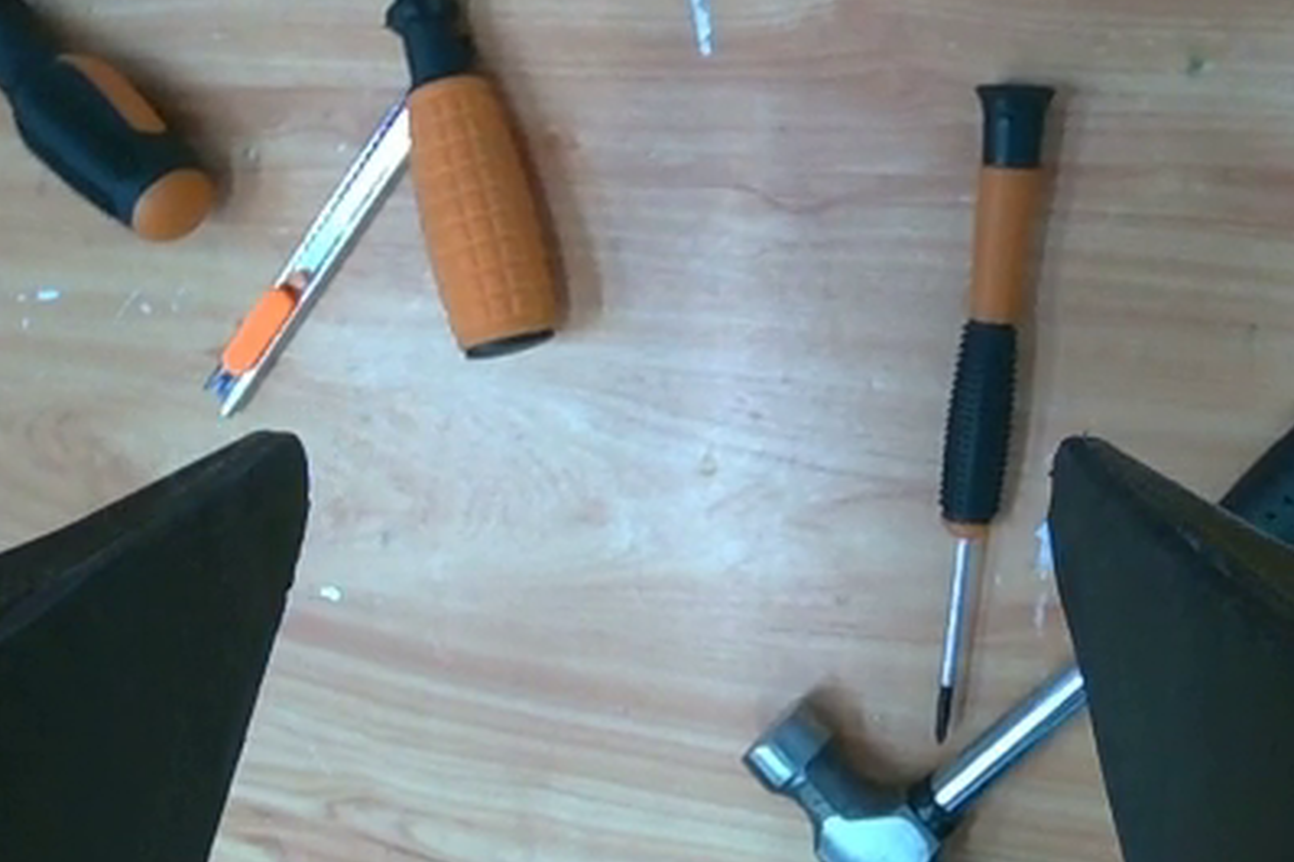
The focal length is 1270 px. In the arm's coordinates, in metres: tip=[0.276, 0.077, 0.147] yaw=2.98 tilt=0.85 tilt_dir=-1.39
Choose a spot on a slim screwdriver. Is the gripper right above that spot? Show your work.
Slim screwdriver: at (987, 348)
Spot straight below the gripper: (922, 347)
Offset right in the picture ≈ 0.016 m
Offset up in the picture ≈ 0.002 m
Picture right, in the arm's axes = (cos(yaw), sin(yaw)) = (cos(2.98), sin(2.98)) = (-0.987, 0.161)
Picture up, in the arm's axes = (-sin(yaw), cos(yaw)) = (-0.161, -0.987)
Move = offset right × picture right + offset up × picture up = 0.016 × (-0.987, 0.161) + 0.002 × (-0.161, -0.987) = (-0.016, 0.001) m
Goal = tip + move = (0.276, 0.077) + (-0.016, 0.001) = (0.260, 0.078) m
Length of the move = √((-0.016)² + 0.001²) = 0.016 m
Lined up (within 0.02 m)? 0.016 < 0.02, so yes
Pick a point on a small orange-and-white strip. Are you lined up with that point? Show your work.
Small orange-and-white strip: at (309, 290)
Spot straight below the gripper: (922, 347)
Offset right in the picture ≈ -0.160 m
Offset up in the picture ≈ 0.008 m
Picture right, in the arm's axes = (cos(yaw), sin(yaw)) = (cos(2.98), sin(2.98)) = (-0.987, 0.161)
Picture up, in the arm's axes = (-sin(yaw), cos(yaw)) = (-0.161, -0.987)
Move = offset right × picture right + offset up × picture up = -0.160 × (-0.987, 0.161) + 0.008 × (-0.161, -0.987) = (0.157, -0.034) m
Goal = tip + move = (0.276, 0.077) + (0.157, -0.034) = (0.433, 0.043) m
Length of the move = √(0.157² + (-0.034)²) = 0.161 m
Lined up (within 0.02 m)? 0.161 ≥ 0.02, so no
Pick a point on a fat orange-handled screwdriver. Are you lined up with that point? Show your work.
Fat orange-handled screwdriver: at (462, 166)
Spot straight below the gripper: (922, 347)
Offset right in the picture ≈ -0.101 m
Offset up in the picture ≈ 0.039 m
Picture right, in the arm's axes = (cos(yaw), sin(yaw)) = (cos(2.98), sin(2.98)) = (-0.987, 0.161)
Picture up, in the arm's axes = (-sin(yaw), cos(yaw)) = (-0.161, -0.987)
Move = offset right × picture right + offset up × picture up = -0.101 × (-0.987, 0.161) + 0.039 × (-0.161, -0.987) = (0.093, -0.055) m
Goal = tip + move = (0.276, 0.077) + (0.093, -0.055) = (0.369, 0.022) m
Length of the move = √(0.093² + (-0.055)²) = 0.108 m
Lined up (within 0.02 m)? 0.108 ≥ 0.02, so no
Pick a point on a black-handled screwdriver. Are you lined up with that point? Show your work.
Black-handled screwdriver: at (72, 118)
Spot straight below the gripper: (922, 347)
Offset right in the picture ≈ -0.212 m
Offset up in the picture ≈ 0.053 m
Picture right, in the arm's axes = (cos(yaw), sin(yaw)) = (cos(2.98), sin(2.98)) = (-0.987, 0.161)
Picture up, in the arm's axes = (-sin(yaw), cos(yaw)) = (-0.161, -0.987)
Move = offset right × picture right + offset up × picture up = -0.212 × (-0.987, 0.161) + 0.053 × (-0.161, -0.987) = (0.201, -0.086) m
Goal = tip + move = (0.276, 0.077) + (0.201, -0.086) = (0.477, -0.009) m
Length of the move = √(0.201² + (-0.086)²) = 0.219 m
Lined up (within 0.02 m)? 0.219 ≥ 0.02, so no
